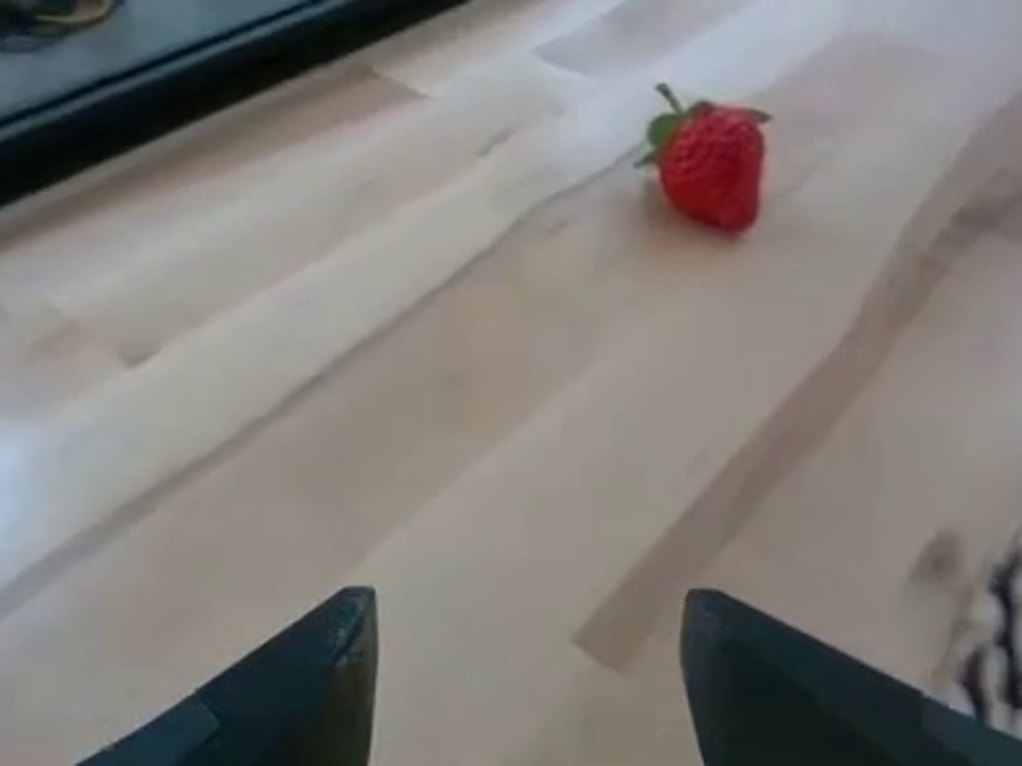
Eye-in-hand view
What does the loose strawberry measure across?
Around 3.3 cm.
